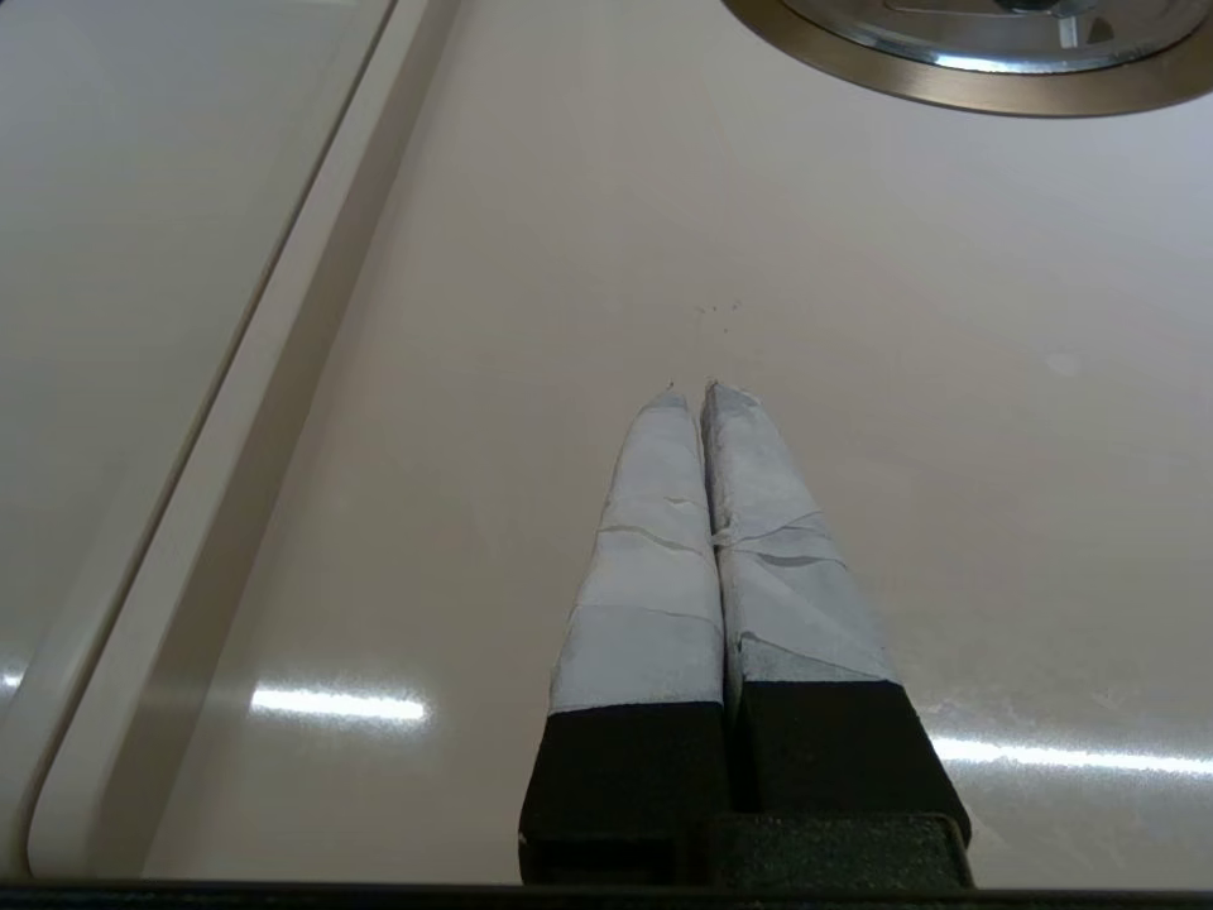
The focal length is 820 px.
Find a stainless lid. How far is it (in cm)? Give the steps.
Location: (984, 36)
Edges: (840, 36), (1187, 36)
Apparent size = 1187 - 840 = 347 px
Physical size: about 17.0 cm
Distance from the camera = focal length * physical size / apparent size = 820 * 17.0 / 347 = 40.2 cm
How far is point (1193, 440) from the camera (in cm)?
27.4
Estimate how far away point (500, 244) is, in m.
0.33
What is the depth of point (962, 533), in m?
0.26
